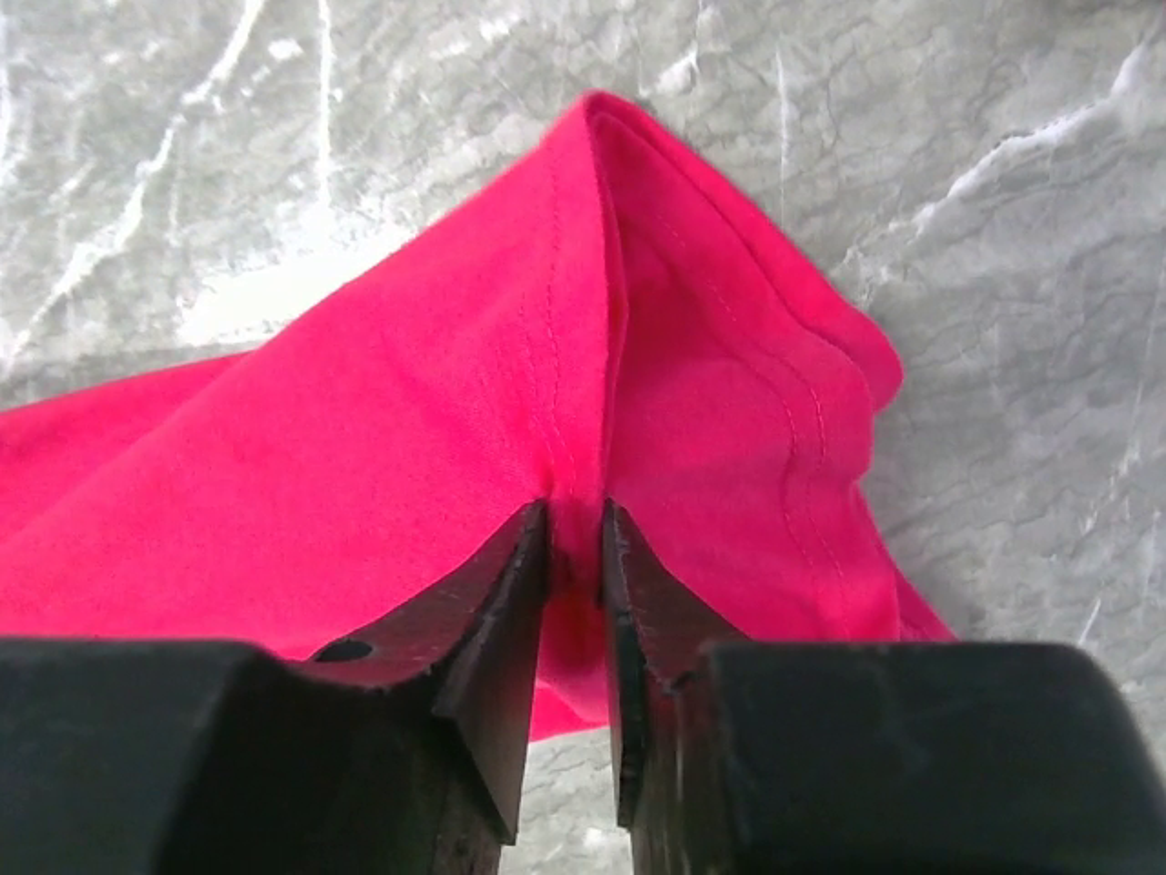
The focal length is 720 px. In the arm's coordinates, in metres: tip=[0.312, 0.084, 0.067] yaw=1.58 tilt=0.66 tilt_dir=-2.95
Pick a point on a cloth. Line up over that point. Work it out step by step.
Cloth: pixel (605, 329)
Going straight down, the gripper lands at: (590, 490)
Gap right in the picture ≈ 0.001 m
Gap up in the picture ≈ 0.037 m
Picture right, in the arm's axes = (cos(yaw), sin(yaw)) = (cos(1.58), sin(1.58)) = (-0.009, 1.000)
Picture up, in the arm's axes = (-sin(yaw), cos(yaw)) = (-1.000, -0.009)
Move = gap right × picture right + gap up × picture up = 0.001 × (-0.009, 1.000) + 0.037 × (-1.000, -0.009) = (-0.037, 0.001) m
Target = tip + move = (0.312, 0.084) + (-0.037, 0.001) = (0.275, 0.085) m
Length of the move = √((-0.037)² + 0.001²) = 0.037 m
Lined up before moving (within 0.02 m)? 0.037 ≥ 0.02, so no
